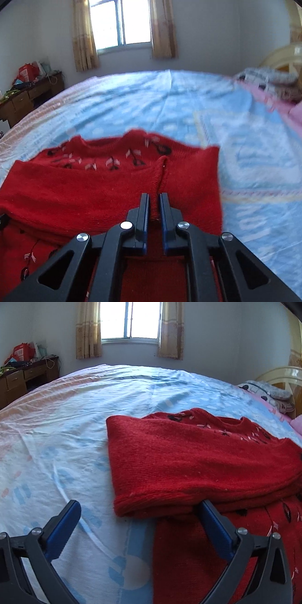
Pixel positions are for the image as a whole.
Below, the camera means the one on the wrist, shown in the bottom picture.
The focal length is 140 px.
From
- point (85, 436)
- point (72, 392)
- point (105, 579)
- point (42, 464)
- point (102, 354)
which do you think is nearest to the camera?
point (105, 579)

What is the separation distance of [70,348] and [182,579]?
2513 millimetres

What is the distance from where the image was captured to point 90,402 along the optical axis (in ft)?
1.00

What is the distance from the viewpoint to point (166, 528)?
0.333 ft

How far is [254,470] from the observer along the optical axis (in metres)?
0.15

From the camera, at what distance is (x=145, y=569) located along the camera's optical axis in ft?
0.26

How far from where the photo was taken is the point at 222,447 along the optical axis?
18.4 centimetres

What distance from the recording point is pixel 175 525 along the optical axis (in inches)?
4.07

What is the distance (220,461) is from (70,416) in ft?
0.90

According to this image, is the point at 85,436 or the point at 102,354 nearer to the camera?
the point at 85,436

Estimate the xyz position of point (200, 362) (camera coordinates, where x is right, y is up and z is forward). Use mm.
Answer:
(748, 1304, 1676)

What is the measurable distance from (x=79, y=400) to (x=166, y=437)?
27.8 centimetres

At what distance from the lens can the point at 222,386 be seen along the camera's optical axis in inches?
30.04

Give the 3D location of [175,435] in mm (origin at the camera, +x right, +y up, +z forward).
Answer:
(32, 23, 181)

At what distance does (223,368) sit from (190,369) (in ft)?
1.80

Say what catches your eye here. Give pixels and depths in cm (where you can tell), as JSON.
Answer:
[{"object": "bed", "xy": [54, 446], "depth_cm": 17.3}, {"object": "red sweater", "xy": [201, 464], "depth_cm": 14.0}, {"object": "wooden desk", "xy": [19, 383]}]

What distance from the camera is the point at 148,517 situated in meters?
0.10

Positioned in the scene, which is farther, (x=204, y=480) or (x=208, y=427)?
(x=208, y=427)
